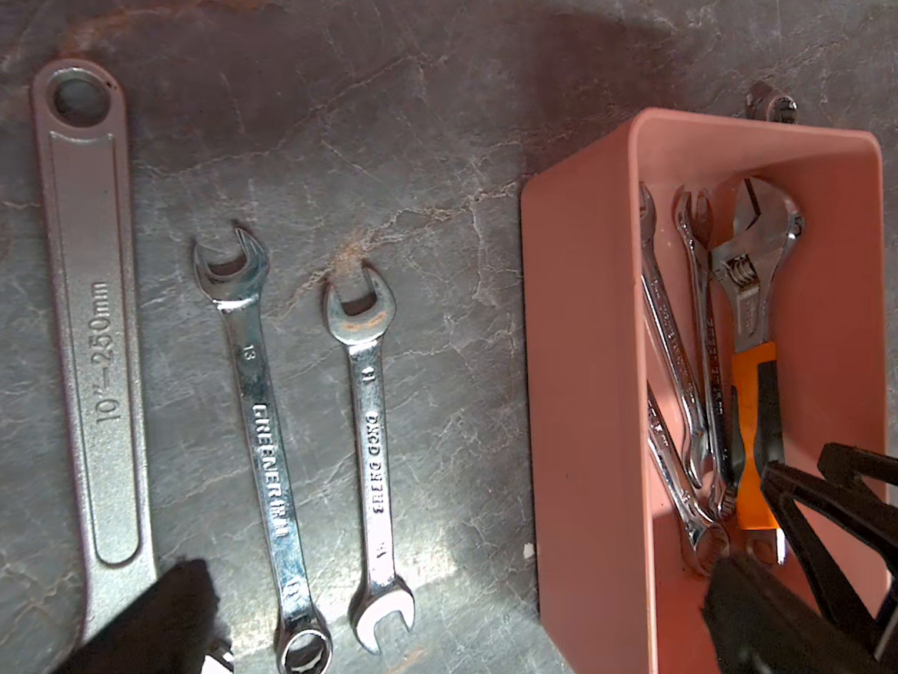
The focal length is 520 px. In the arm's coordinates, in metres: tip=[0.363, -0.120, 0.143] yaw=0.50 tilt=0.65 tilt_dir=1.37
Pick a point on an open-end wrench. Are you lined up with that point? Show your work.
Open-end wrench: at (305, 643)
Where the gripper would land, going straight down: (320, 423)
Gap right in the image ≈ -0.006 m
Gap up in the image ≈ -0.082 m
Image right, in the arm's axes = (cos(yaw), sin(yaw)) = (cos(0.50), sin(0.50)) = (0.878, 0.479)
Image up, in the arm's axes = (-sin(yaw), cos(yaw)) = (-0.479, 0.878)
Move = gap right * image right + gap up * image up = -0.006 * (0.878, 0.479) + (-0.082) * (-0.479, 0.878) = (0.034, -0.075) m
New position = tip + move = (0.363, -0.120) + (0.034, -0.075) = (0.397, -0.195) m
Length of the move = sqrt(0.034^2 + (-0.075)^2) = 0.082 m
Lined up (within 0.02 m)? 0.082 >= 0.02, so no
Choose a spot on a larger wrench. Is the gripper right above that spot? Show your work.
Larger wrench: at (79, 116)
Where the gripper would land, going straight down: (320, 423)
Gap right in the image ≈ -0.081 m
Gap up in the image ≈ 0.106 m
Image right, in the arm's axes = (cos(yaw), sin(yaw)) = (cos(0.50), sin(0.50)) = (0.878, 0.479)
Image up, in the arm's axes = (-sin(yaw), cos(yaw)) = (-0.479, 0.878)
Move = gap right * image right + gap up * image up = -0.081 * (0.878, 0.479) + 0.106 * (-0.479, 0.878) = (-0.122, 0.054) m
New position = tip + move = (0.363, -0.120) + (-0.122, 0.054) = (0.241, -0.066) m
Length of the move = sqrt((-0.122)^2 + 0.054^2) = 0.133 m
Lined up (within 0.02 m)? 0.133 >= 0.02, so no
